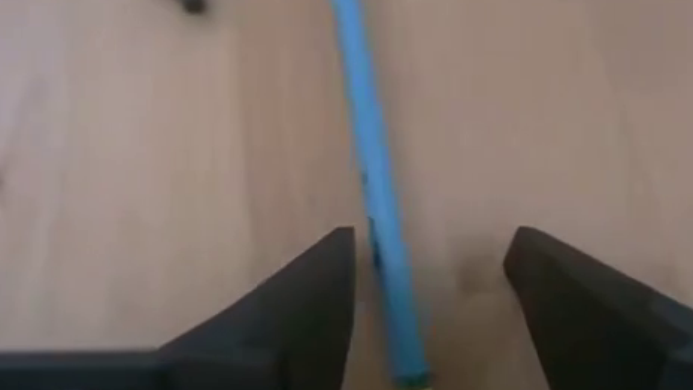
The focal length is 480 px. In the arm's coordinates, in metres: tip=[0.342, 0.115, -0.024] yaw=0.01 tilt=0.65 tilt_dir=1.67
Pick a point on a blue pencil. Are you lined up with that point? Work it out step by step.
Blue pencil: pixel (366, 160)
Where the gripper would land if it went straight down: (447, 259)
Offset right in the picture ≈ -0.017 m
Offset up in the picture ≈ 0.019 m
Picture right, in the arm's axes = (cos(yaw), sin(yaw)) = (cos(0.01), sin(0.01)) = (1.000, 0.010)
Picture up, in the arm's axes = (-sin(yaw), cos(yaw)) = (-0.010, 1.000)
Move = offset right × picture right + offset up × picture up = -0.017 × (1.000, 0.010) + 0.019 × (-0.010, 1.000) = (-0.017, 0.019) m
Target = tip + move = (0.342, 0.115) + (-0.017, 0.019) = (0.325, 0.134) m
Distance to move = √((-0.017)² + 0.019²) = 0.025 m
Lined up (within 0.02 m)? 0.025 ≥ 0.02, so no
